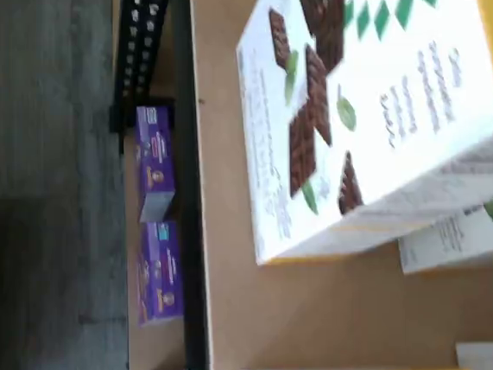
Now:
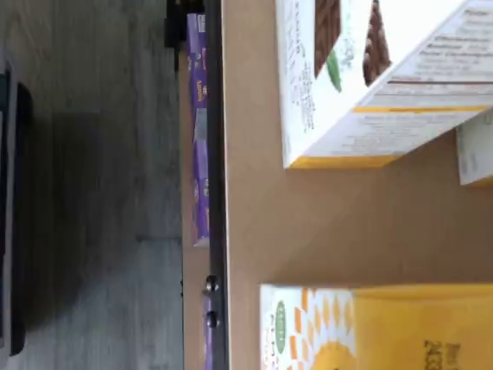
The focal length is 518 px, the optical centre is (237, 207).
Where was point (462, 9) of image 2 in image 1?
[421, 178]
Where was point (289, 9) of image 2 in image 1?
[261, 137]
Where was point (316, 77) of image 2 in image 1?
[292, 198]
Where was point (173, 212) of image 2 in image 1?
[117, 292]
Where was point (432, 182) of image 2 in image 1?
[380, 273]
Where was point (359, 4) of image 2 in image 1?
[333, 155]
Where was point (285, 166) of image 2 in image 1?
[258, 262]
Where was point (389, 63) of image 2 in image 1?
[361, 203]
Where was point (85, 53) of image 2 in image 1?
[30, 137]
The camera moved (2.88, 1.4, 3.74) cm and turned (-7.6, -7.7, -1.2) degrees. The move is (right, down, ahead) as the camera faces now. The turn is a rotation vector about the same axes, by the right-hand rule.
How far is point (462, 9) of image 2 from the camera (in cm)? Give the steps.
Same point in image 1: (421, 178)
Lens distortion: small
Corrected for the turn = (421, 178) rotated by (7.6, 7.7, 1.2) degrees = (509, 109)
Disparity in y = 109 - 9 = 100 px
Pixels from centre = 109 - 207 = -98 px
Depth = (focal length · move down - pixels from centre · move ahead) / disparity = (518 · 1.4 - (-98) · 3.74) / 100 = (725.2 - (-366.52)) / 100 = 1091.72 / 100 = 10.9 cm
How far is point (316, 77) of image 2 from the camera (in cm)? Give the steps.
Same point in image 1: (292, 198)
Lens distortion: small
Corrected for the turn = (292, 198) rotated by (7.6, 7.7, 1.2) degrees = (366, 129)
Disparity in y = 129 - 77 = 52 px
Pixels from centre = 129 - 207 = -78 px
Depth = (focal length · move down - pixels from centre · move ahead) / disparity = (518 · 1.4 - (-78) · 3.74) / 52 = (725.2 - (-291.72)) / 52 = 1016.92 / 52 = 19.6 cm
